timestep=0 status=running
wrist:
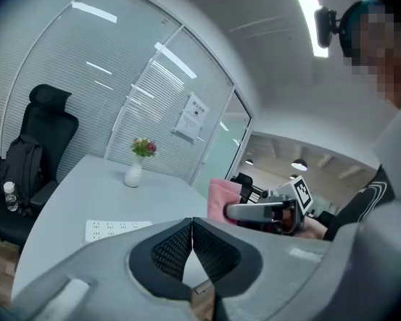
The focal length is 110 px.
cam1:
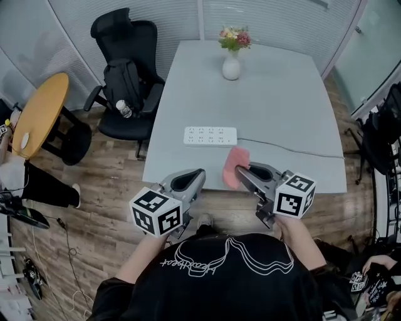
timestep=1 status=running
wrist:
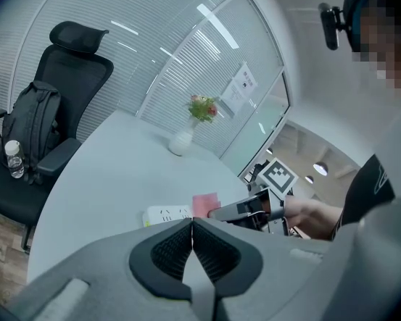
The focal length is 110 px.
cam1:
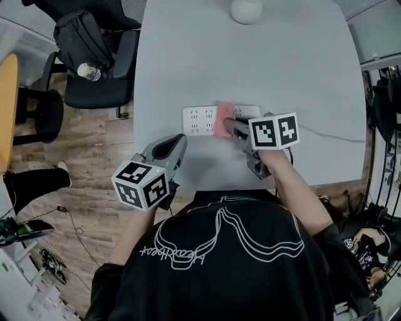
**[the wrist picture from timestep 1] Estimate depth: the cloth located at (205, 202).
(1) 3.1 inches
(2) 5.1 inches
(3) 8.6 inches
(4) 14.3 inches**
(3)

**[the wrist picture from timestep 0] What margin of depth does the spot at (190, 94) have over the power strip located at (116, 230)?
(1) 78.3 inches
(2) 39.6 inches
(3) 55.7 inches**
(2)

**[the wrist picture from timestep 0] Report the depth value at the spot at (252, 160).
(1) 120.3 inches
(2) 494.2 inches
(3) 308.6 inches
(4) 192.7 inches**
(4)

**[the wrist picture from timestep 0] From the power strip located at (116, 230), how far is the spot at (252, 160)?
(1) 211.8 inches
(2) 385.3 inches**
(1)

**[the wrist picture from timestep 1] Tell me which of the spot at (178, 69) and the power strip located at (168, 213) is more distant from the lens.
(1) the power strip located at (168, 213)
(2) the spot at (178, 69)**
(2)

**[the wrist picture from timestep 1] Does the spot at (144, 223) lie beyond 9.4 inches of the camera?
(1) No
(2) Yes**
(1)

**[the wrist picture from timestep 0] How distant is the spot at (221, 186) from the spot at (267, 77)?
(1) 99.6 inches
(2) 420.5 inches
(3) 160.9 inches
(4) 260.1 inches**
(3)

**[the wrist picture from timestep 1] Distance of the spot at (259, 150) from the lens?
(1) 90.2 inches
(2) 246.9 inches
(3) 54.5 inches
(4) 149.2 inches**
(1)

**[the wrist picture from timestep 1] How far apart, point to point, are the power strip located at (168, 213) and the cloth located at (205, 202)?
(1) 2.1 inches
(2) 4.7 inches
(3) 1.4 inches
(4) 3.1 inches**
(4)

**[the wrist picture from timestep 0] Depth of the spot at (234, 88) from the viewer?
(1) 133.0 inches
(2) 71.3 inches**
(2)

